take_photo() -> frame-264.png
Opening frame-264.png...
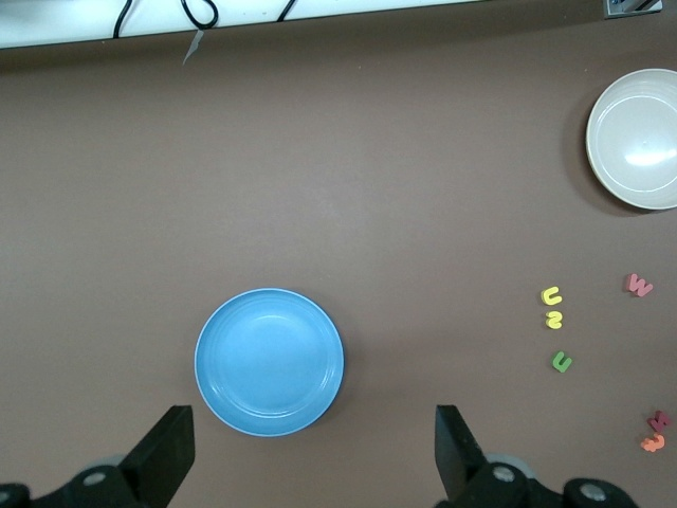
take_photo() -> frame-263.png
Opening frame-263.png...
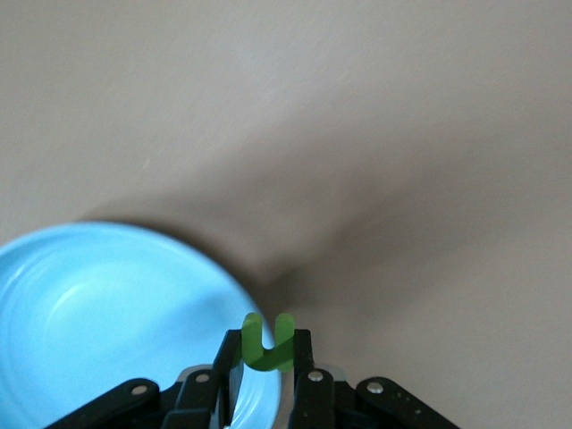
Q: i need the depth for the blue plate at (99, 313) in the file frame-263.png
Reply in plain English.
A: It's roughly 0.22 m from the lens.
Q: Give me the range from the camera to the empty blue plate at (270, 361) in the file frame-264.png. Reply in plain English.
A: 0.56 m.
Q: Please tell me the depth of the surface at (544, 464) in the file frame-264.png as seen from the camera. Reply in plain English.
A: It's 0.58 m away.
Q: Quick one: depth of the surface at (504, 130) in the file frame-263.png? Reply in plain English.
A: Estimated at 0.19 m.
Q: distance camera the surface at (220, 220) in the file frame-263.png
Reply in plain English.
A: It's 0.21 m away.
